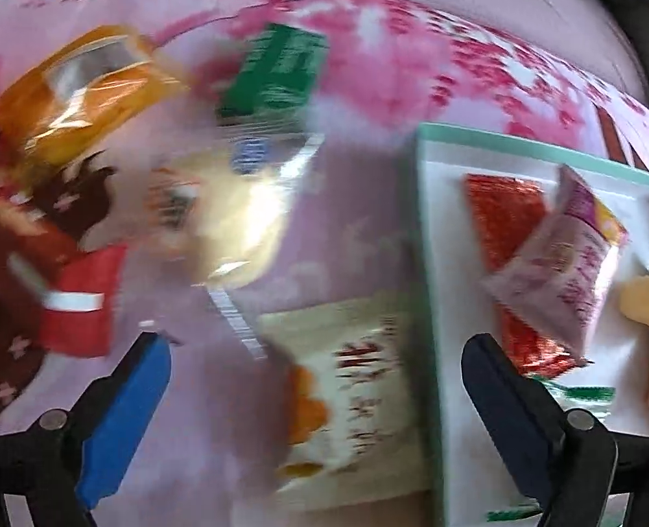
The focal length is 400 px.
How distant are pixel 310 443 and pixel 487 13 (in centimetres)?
38.5

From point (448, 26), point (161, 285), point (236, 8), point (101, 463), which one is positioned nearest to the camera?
point (101, 463)

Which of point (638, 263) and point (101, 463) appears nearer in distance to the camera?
point (101, 463)

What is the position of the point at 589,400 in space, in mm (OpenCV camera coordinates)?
(144, 77, 172)

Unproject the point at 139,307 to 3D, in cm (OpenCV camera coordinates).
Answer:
(-8.1, 2.1, 16.2)

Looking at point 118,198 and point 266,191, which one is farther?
point 118,198

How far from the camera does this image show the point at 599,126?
27.7cm

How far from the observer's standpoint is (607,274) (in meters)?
0.164

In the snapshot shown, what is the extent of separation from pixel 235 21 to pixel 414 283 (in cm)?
20.4

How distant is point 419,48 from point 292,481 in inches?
10.85

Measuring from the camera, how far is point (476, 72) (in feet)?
0.842

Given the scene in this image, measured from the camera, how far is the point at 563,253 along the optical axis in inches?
6.42

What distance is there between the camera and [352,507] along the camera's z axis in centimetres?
15.4

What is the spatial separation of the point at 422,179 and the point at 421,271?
4.2 centimetres

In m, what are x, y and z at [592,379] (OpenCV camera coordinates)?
(0.164, 0.074, 0.196)

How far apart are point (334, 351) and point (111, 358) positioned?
97 millimetres

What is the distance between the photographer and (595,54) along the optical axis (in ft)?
1.119

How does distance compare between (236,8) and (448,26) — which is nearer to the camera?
(236,8)

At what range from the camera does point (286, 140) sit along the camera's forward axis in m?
0.150

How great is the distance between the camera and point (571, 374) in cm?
19.4

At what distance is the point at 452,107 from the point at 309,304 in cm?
16.1

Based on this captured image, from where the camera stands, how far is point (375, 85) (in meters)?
0.230

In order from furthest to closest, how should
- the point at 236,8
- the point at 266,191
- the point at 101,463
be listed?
the point at 236,8 > the point at 266,191 > the point at 101,463
